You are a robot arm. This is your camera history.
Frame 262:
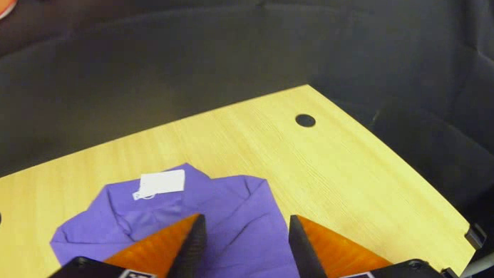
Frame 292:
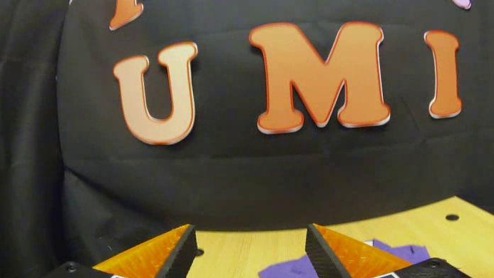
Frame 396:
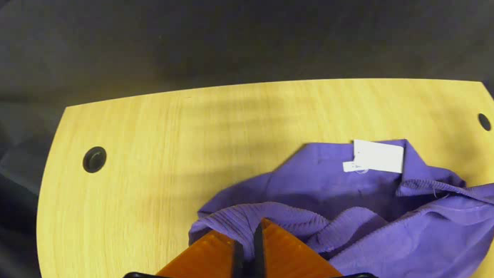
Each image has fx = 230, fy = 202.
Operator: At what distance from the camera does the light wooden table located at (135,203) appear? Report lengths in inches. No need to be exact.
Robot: 13 inches
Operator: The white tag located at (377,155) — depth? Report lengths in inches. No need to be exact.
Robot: 13 inches
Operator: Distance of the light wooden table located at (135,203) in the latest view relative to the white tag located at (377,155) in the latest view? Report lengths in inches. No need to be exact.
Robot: 16 inches
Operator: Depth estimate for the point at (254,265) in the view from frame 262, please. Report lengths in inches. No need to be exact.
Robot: 12 inches
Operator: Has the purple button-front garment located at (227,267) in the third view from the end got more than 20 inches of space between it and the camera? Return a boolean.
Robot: false
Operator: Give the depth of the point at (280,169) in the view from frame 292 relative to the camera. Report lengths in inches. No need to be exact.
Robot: 25 inches
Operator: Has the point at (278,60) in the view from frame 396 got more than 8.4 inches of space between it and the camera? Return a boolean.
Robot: true
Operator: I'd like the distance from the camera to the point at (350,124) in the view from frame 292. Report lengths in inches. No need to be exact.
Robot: 23 inches
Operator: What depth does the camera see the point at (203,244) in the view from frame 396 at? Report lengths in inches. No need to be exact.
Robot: 4 inches
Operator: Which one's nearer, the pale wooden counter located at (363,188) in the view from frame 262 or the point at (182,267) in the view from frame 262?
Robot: the point at (182,267) in the view from frame 262
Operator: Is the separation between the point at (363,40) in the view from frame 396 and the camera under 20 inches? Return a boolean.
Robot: true
